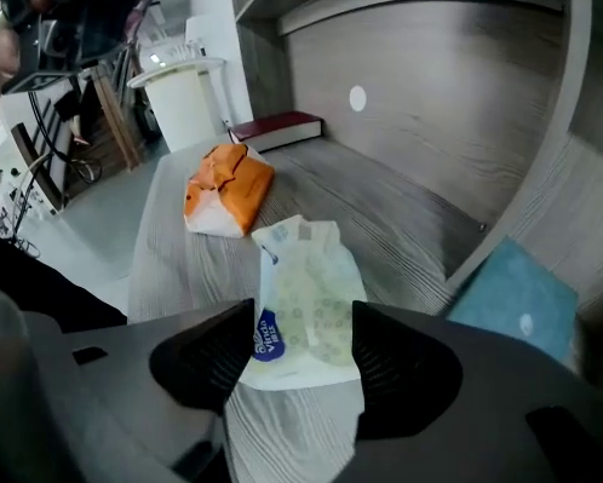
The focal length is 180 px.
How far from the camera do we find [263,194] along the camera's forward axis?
0.868 ft

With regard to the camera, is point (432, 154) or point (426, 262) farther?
point (432, 154)

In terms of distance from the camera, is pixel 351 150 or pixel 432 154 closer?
pixel 432 154

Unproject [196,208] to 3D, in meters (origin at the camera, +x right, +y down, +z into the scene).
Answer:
(-0.143, -0.042, 0.228)

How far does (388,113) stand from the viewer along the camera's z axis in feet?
0.80

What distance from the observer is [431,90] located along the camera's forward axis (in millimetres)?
163

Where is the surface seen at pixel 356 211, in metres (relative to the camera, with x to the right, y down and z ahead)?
(0.075, -0.040, 0.239)

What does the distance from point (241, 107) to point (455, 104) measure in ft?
4.17

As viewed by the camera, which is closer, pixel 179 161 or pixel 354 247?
pixel 354 247

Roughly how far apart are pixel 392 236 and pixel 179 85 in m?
1.09

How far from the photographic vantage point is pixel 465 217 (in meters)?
0.21

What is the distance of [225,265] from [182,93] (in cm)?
100.0

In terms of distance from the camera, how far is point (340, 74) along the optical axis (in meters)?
0.27

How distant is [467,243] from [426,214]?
67 mm

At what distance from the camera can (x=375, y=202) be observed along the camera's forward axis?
0.25 meters

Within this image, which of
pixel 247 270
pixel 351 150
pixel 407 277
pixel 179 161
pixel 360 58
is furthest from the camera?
pixel 179 161

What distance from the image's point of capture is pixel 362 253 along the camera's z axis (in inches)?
7.73

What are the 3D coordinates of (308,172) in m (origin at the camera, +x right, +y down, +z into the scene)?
(0.012, -0.125, 0.316)

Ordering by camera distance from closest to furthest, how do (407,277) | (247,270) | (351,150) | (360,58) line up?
(407,277)
(247,270)
(360,58)
(351,150)

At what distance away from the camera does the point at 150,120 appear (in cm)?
215.1

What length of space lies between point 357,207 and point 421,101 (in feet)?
0.61

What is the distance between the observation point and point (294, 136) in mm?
400

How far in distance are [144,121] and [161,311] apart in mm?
3696
